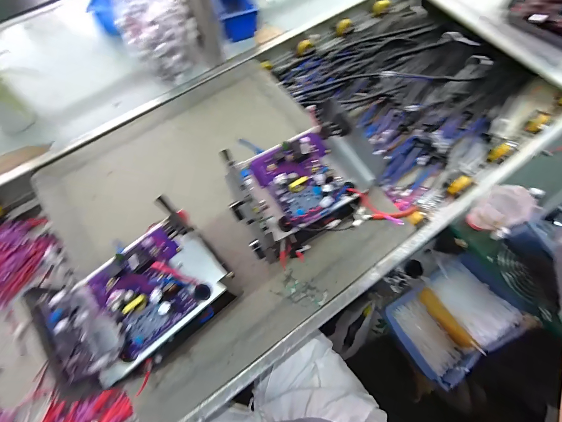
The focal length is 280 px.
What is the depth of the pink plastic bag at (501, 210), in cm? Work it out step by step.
Edge pixels: (465, 220), (534, 197)
Physical size ≈ 13.4 cm
Apparent size = √((534 - 465)² + (220 - 197)²) = 73 px
Distance = focal length · physical size / apparent size = 280 · 13.4 / 73 = 51.4 cm
